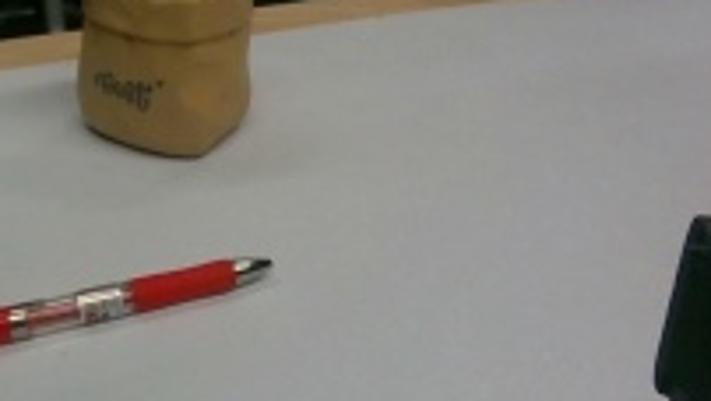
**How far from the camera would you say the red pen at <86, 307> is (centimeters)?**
Roughly 25.2 cm.

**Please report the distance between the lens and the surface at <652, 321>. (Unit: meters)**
About 0.299 m.

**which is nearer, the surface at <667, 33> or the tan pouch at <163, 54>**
The tan pouch at <163, 54> is closer to the camera.

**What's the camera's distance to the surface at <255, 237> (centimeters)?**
31.1 cm from the camera.

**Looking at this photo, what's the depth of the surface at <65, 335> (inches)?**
Looks like 9.8 in.

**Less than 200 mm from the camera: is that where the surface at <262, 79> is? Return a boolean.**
False

